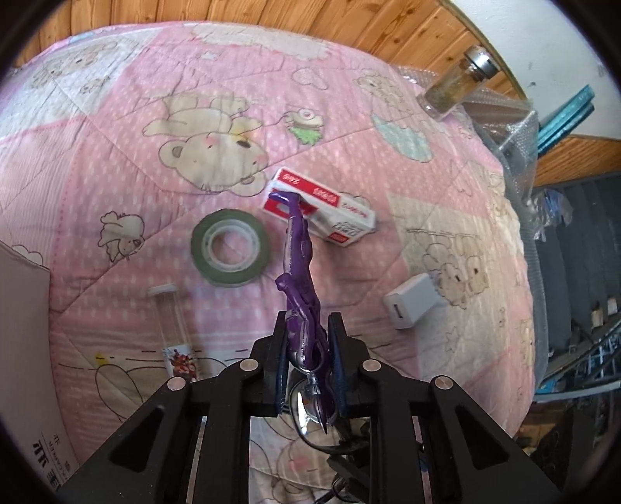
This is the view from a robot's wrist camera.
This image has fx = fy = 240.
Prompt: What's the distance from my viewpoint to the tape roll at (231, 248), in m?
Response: 0.142

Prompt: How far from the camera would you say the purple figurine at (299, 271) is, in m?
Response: 0.101

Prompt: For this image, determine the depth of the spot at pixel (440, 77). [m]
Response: 0.304

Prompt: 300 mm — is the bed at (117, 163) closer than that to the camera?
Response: Yes

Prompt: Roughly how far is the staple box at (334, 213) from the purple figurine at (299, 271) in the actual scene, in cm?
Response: 5.7

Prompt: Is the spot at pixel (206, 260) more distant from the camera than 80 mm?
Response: Yes

